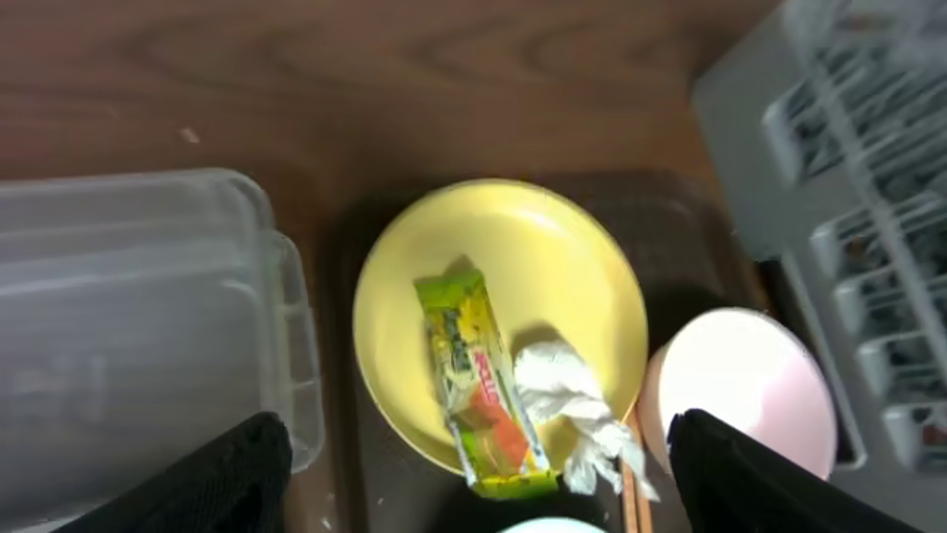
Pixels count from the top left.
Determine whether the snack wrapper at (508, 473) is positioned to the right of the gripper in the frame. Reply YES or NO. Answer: YES.
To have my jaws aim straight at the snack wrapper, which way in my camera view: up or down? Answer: down
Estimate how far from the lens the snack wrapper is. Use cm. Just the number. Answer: 26.1
